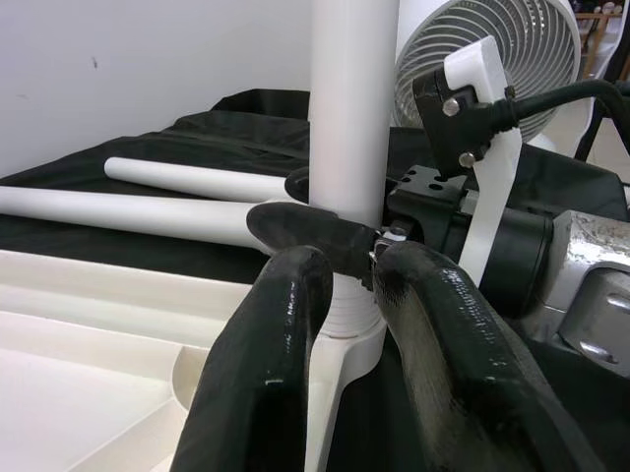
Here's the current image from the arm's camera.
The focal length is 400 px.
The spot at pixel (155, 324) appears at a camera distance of 0.250 m.
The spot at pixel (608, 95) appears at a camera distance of 0.136 m.
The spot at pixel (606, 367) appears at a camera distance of 0.148 m.
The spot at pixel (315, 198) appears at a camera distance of 0.189 m.
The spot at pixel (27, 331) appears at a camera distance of 0.234 m.
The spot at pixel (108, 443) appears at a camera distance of 0.171 m.
